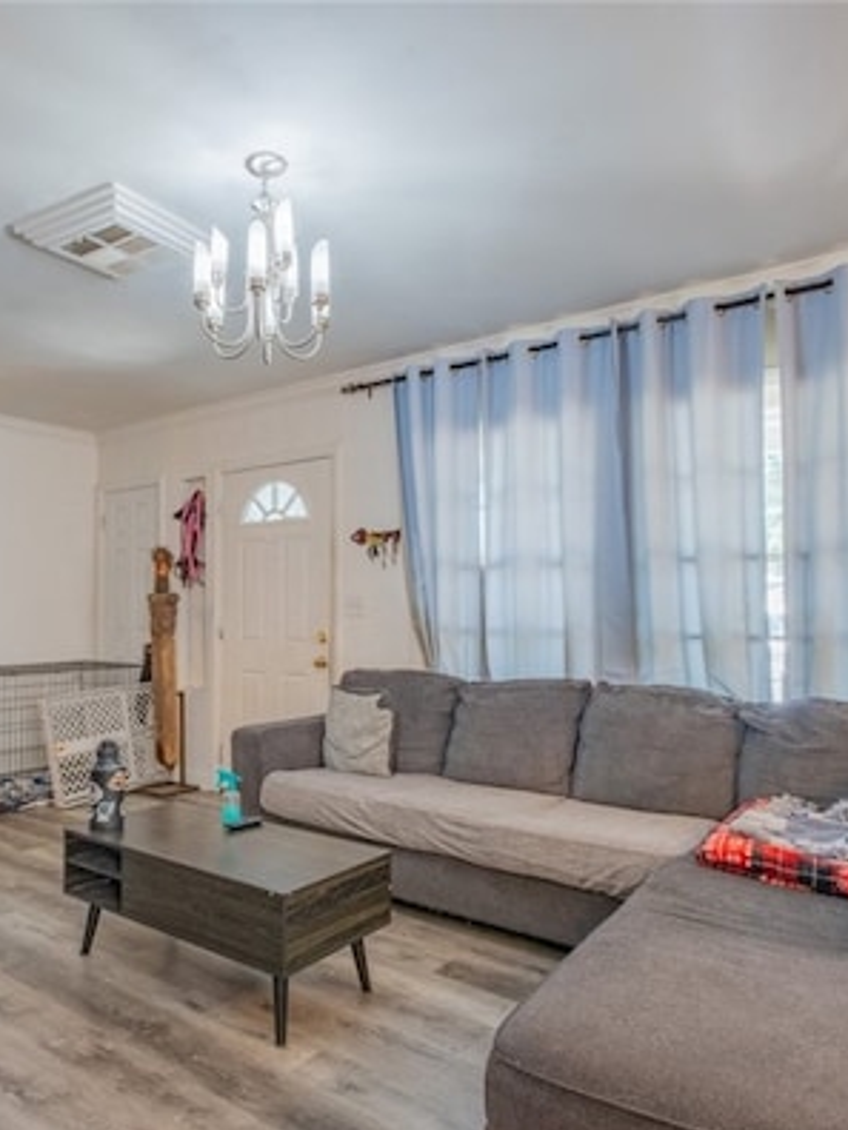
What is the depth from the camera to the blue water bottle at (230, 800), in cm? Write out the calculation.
Opposite edges: (224, 766), (234, 827)
True size parallel to the image plane ≈ 21.7 cm
Apparent size = √((234 - 224)² + (827 - 766)²) = 62 px
Focal length ≈ 820 px
Distance = focal length · true size / apparent size = 820 · 21.7 / 62 = 287.0 cm
